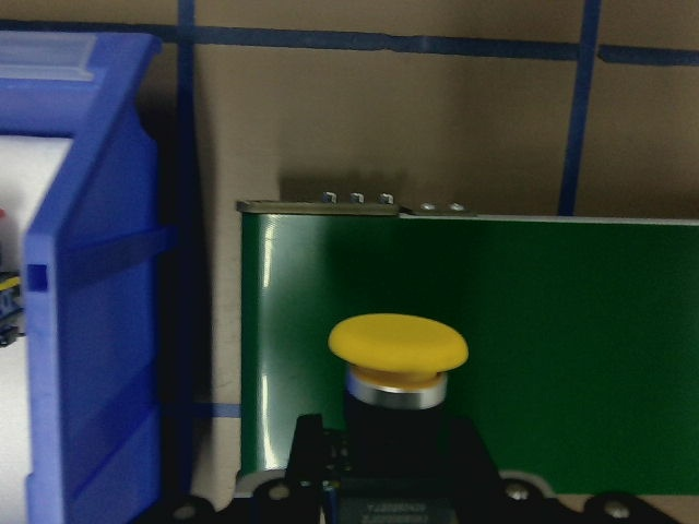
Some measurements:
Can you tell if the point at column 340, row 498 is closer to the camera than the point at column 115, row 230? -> Yes
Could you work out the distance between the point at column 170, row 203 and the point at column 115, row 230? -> Approx. 7.5 cm
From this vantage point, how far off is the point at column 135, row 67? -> Approx. 24.2 cm
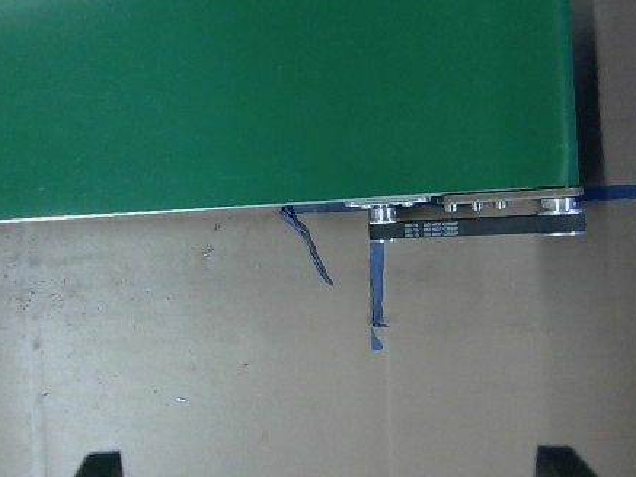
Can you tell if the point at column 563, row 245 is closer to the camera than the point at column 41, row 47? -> No
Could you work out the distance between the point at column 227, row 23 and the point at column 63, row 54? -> Approx. 10.0 cm
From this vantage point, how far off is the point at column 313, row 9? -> Approx. 39.0 cm
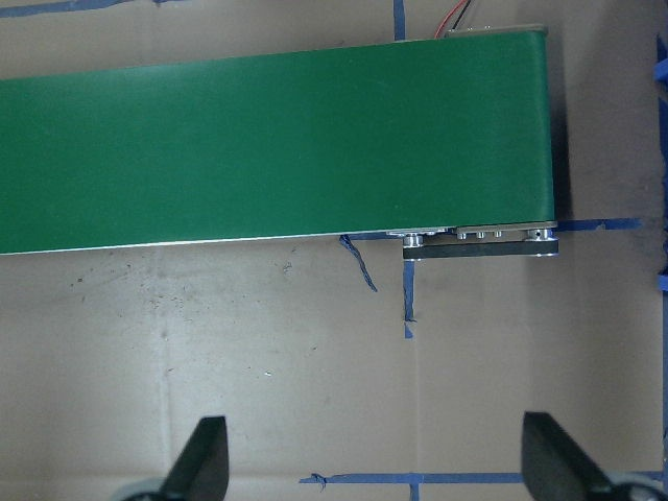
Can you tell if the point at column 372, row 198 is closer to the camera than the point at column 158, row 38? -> Yes
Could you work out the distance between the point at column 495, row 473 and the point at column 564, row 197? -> Approx. 27.0 cm
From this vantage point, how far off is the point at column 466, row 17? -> Approx. 45.1 cm
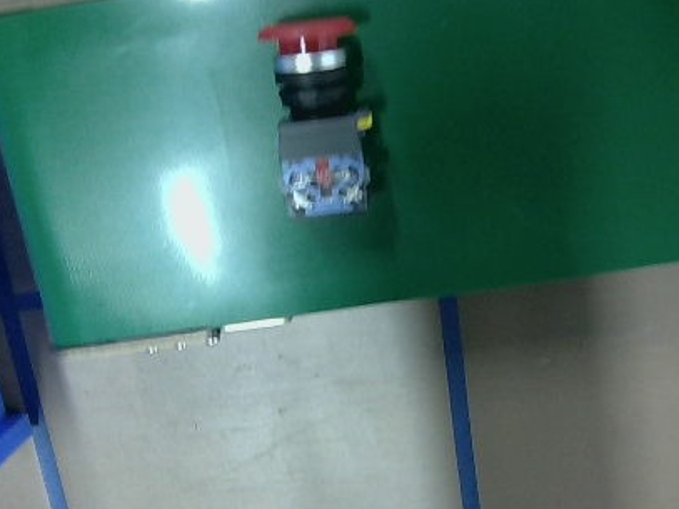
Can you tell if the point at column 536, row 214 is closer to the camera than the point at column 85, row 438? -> Yes
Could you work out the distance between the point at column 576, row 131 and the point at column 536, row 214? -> Approx. 4.0 cm
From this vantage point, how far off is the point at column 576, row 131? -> Approx. 32.8 cm
